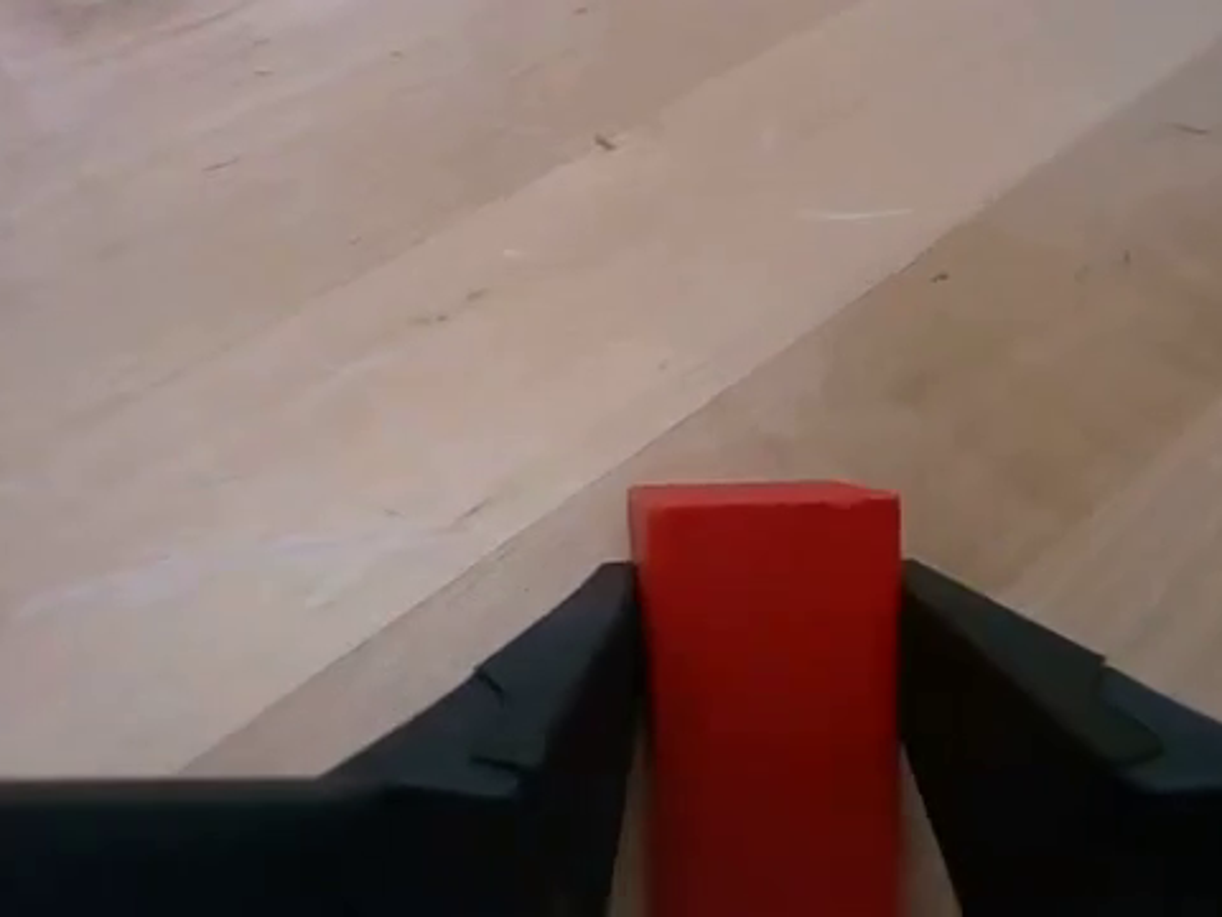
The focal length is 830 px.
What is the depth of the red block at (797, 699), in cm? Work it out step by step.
Actual size ≈ 2.7 cm
Opposite edges: (650, 699), (897, 699)
Apparent size = 897 - 650 = 247 px
Depth = focal length * actual size / apparent size = 830 * 2.7 / 247 = 9.1 cm
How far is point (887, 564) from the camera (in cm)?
9.0
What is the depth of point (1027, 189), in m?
0.14
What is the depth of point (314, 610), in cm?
10.3
